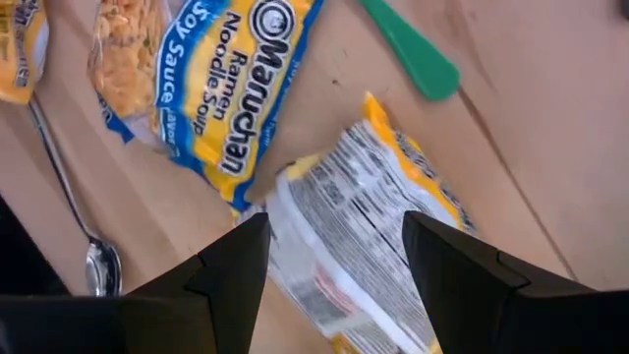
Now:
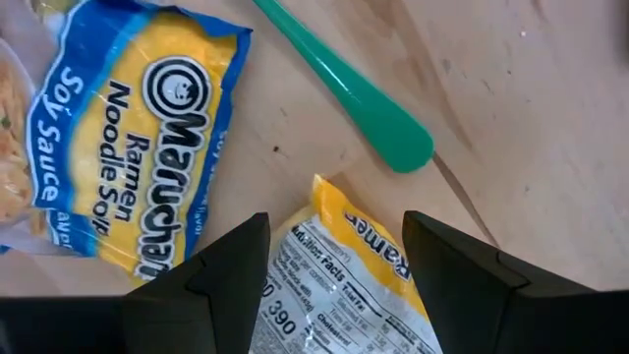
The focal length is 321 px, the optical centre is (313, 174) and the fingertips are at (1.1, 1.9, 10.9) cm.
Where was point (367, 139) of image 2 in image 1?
[408, 74]
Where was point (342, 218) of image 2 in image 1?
[385, 126]
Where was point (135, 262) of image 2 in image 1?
[218, 158]
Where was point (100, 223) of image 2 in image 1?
[198, 124]
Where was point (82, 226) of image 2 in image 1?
[184, 126]
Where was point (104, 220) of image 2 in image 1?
[202, 121]
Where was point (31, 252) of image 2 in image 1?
[147, 143]
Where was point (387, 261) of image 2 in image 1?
[416, 164]
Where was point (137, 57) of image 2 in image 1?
out of view
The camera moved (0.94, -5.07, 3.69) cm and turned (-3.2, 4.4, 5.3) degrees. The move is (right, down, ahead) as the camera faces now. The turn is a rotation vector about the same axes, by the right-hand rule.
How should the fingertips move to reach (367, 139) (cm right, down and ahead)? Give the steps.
Match in image 1: (408, 74)
Lens distortion: small
With the camera's turn undone = (408, 74) rotated by (3.2, -4.4, -5.3) degrees = (373, 49)
Shift in y = 49 - 139 = -90 px
Pixels from centre = 49 - 174 = -125 px
Depth = (focal length · move down - pixels from centre · move ahead) / shift = (321 · (-5.07) - (-125) · 3.69) / (-90) = (-1627.47 - (-461.25)) / (-90) = -1166.22 / (-90) = 13.0 cm
Right of the camera = (x - centre x) · depth / focal length = (367 - 313) · 13.0 / 321 = 2.2 cm
Down from the camera = (y - centre y) · depth / focal length = (139 - 174) · 13.0 / 321 = -1.4 cm
From the fingertips = (right, down, depth) - fingertips = (2.2, -1.4, 13.0) - (1.1, 1.9, 10.9) = (1.1, -3.3, 2.1) cm
Would closing now pinch that exact spot? no
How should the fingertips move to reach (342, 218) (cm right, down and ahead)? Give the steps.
Match in image 1: (385, 126)
Lens distortion: small
With the camera's turn undone = (385, 126) rotated by (3.2, -4.4, -5.3) degrees = (355, 103)
Shift in y = 103 - 218 = -115 px
Pixels from centre = 103 - 174 = -71 px
Depth = (focal length · move down - pixels from centre · move ahead) / shift = (321 · (-5.07) - (-71) · 3.69) / (-115) = (-1627.47 - (-261.99)) / (-115) = -1365.48 / (-115) = 11.9 cm
Right of the camera = (x - centre x) · depth / focal length = (342 - 313) · 11.9 / 321 = 1.1 cm
Down from the camera = (y - centre y) · depth / focal length = (218 - 174) · 11.9 / 321 = 1.6 cm
From the fingertips = (right, down, depth) - fingertips = (1.1, 1.6, 11.9) - (1.1, 1.9, 10.9) = (0.0, -0.3, 1.0) cm
Would closing now pinch that exact spot? maybe
